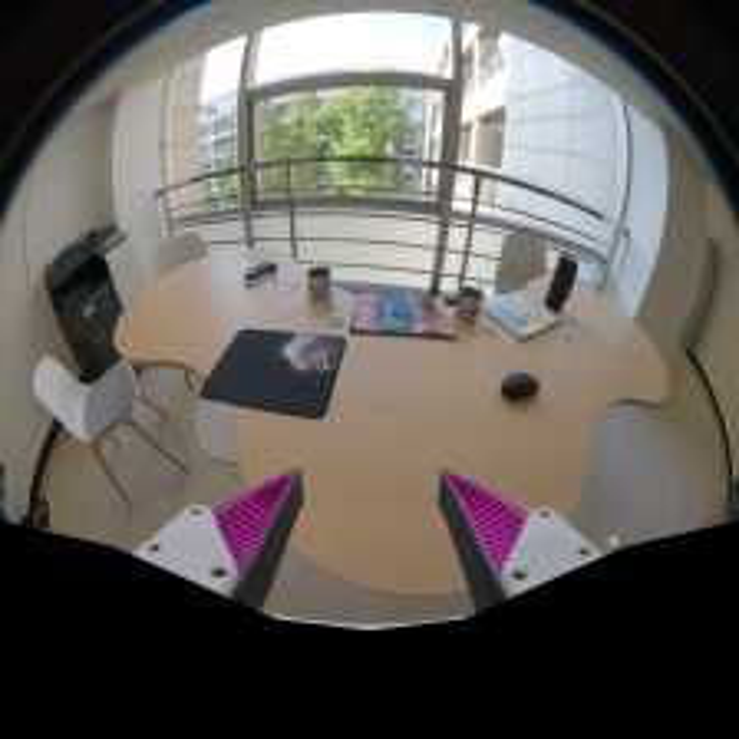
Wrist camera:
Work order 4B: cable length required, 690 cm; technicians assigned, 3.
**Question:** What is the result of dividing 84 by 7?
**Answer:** Dividing 84 by 7 gives 12.

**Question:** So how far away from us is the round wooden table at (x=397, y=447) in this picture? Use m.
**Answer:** 0.497 metres

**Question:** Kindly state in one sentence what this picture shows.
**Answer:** The picture shows a gripper facing a light wooden table with various office items on it, in front of a large window.

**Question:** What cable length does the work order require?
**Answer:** The work order requires a cable length of 690 cm.

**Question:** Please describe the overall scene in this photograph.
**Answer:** A curved, light wooden table stands in a bright room, with a dark mat, a computer mouse, two mugs and some printed materials upon it. White chairs surround the table, and a large window with a metal railing looks out on trees and buildings. Two gripper fingers with magenta ribbed surfaces extend into the foreground.

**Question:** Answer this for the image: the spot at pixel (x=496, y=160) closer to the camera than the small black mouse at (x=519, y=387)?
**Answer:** nope

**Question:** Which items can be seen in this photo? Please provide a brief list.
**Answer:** Table, mouse, mouse pad, mugs, books, chairs, printer, gripper.

